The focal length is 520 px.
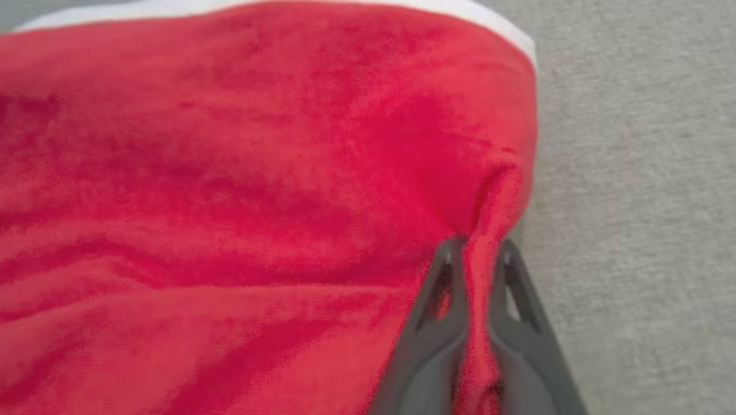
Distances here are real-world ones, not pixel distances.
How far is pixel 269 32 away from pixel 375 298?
0.09 m

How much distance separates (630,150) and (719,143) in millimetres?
26

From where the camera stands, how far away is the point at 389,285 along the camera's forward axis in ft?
0.42

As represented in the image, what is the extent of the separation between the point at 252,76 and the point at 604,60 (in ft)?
0.35

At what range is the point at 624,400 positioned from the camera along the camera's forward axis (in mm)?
105

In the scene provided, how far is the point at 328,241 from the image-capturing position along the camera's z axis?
14.0cm

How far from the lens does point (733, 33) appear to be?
0.15 metres

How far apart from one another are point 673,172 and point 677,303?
3.9cm

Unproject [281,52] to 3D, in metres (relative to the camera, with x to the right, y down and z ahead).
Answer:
(-0.024, -0.045, 0.159)

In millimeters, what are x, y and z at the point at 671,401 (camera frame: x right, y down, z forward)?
(67, 44, 103)

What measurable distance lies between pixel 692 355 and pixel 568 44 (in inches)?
4.15

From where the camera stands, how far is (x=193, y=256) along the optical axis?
15.2 centimetres

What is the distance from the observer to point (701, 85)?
143 millimetres

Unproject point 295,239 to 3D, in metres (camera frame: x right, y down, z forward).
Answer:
(-0.019, 0.008, 0.145)

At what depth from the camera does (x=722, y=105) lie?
0.14m

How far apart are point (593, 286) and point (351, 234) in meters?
0.06

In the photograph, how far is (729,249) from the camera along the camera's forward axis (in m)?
0.12

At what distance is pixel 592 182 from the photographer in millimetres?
134
